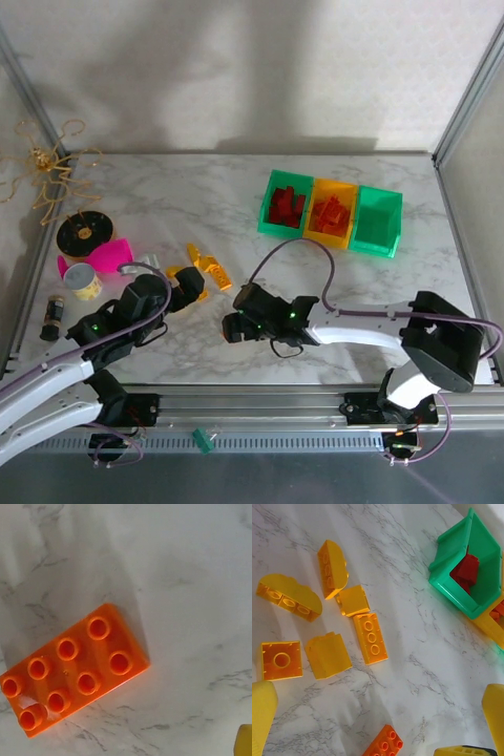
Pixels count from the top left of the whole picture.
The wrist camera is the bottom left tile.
Operator: Along the tool's pointing axis, how far past the tip is the orange brick @ 74,669 (cm)?
Robot: 4
Operator: To get my fingers lined up with the orange brick @ 74,669, which way and how far do I move sideways (cm)? Positive means left.
Robot: +1
